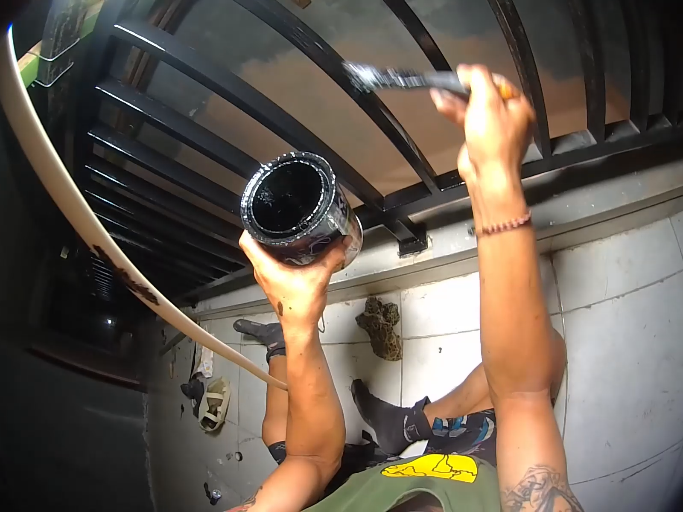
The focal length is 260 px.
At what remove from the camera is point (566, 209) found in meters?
0.35

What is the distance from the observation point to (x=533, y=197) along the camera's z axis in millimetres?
386

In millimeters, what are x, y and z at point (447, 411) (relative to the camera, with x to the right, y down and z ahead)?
(217, 314, 436)

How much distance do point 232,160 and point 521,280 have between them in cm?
37.8

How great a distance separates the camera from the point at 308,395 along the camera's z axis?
271 mm

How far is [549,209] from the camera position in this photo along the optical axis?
14.52 inches

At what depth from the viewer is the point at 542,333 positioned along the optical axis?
0.18m

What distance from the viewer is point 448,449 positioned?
14.19 inches

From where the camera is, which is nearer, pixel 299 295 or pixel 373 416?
pixel 299 295

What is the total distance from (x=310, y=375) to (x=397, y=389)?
16.57 inches

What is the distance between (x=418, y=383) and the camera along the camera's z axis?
56.9 centimetres

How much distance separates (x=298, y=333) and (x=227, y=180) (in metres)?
0.28

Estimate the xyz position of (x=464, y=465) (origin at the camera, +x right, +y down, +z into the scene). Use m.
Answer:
(0.188, 0.315, 0.270)

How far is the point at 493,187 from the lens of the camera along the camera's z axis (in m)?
0.17

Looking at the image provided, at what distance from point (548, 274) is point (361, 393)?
53.5cm

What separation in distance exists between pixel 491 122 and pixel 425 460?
0.48m

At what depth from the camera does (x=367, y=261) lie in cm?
62.0

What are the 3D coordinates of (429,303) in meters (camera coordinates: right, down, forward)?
(0.218, 0.118, 0.624)

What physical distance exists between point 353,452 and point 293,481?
35.4 cm
